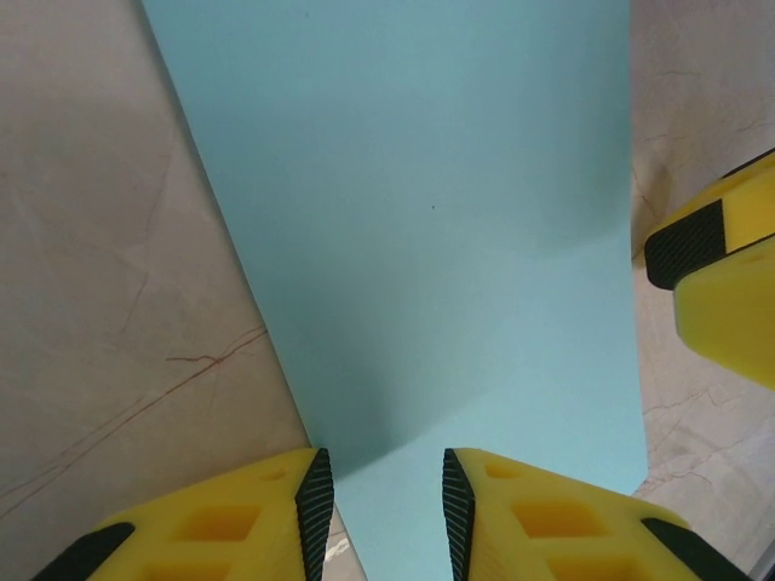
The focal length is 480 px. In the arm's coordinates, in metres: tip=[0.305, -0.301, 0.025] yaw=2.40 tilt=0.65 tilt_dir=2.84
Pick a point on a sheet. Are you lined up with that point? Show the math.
Sheet: at (424, 218)
Where the gripper would land, going straight down: (364, 455)
Gap right in the picture: about 0.014 m
Gap up in the picture: about 0.048 m
Picture right, in the arm's axes = (cos(yaw), sin(yaw)) = (cos(2.40), sin(2.40)) = (-0.737, 0.675)
Picture up, in the arm's axes = (-sin(yaw), cos(yaw)) = (-0.675, -0.737)
Move = gap right * picture right + gap up * picture up = 0.014 * (-0.737, 0.675) + 0.048 * (-0.675, -0.737) = (-0.043, -0.026) m
Goal = tip + move = (0.305, -0.301) + (-0.043, -0.026) = (0.262, -0.327) m
Distance to move = sqrt((-0.043)^2 + (-0.026)^2) = 0.050 m
Lined up (within 0.02 m)? 0.050 >= 0.02, so no
